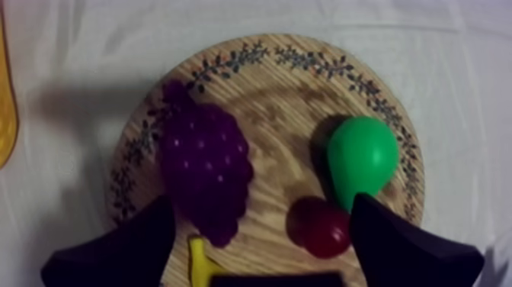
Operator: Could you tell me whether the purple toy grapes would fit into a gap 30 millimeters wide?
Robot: no
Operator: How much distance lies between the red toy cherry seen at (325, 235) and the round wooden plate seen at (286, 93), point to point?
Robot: roughly 132 millimeters
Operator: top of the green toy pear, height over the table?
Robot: roughly 62 millimeters
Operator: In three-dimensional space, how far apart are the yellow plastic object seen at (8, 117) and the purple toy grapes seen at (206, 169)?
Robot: roughly 189 millimeters
